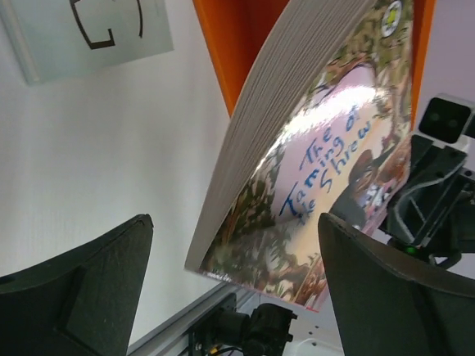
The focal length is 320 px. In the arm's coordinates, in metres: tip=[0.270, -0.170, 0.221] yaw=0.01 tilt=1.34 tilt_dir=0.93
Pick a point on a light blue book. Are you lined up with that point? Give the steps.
Light blue book: at (68, 29)
Spot straight below the gripper: (233, 221)
Offset right in the picture: about 0.065 m (as if seen from straight overhead; perspective puts the point's pixel left of the landing spot)
Offset up in the picture: about 0.156 m
Picture right, in the arm's axes = (cos(yaw), sin(yaw)) = (cos(0.01), sin(0.01)) = (1.000, 0.010)
Picture up, in the arm's axes = (-sin(yaw), cos(yaw)) = (-0.010, 1.000)
Move = offset right * picture right + offset up * picture up = 0.065 * (1.000, 0.010) + 0.156 * (-0.010, 1.000) = (0.063, 0.157) m
Target = tip + move = (0.270, -0.170) + (0.063, 0.157) = (0.333, -0.013) m
Distance to move = sqrt(0.063^2 + 0.157^2) = 0.169 m
Lined up (within 0.02 m)? 0.169 >= 0.02, so no
